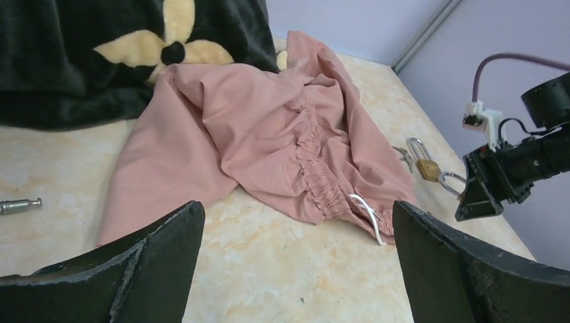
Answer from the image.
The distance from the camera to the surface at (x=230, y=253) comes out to 35.5 cm.
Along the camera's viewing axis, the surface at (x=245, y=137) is 40.5 cm out.
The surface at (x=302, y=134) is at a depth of 46.7 cm.
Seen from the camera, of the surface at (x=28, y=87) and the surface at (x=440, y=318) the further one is the surface at (x=28, y=87).
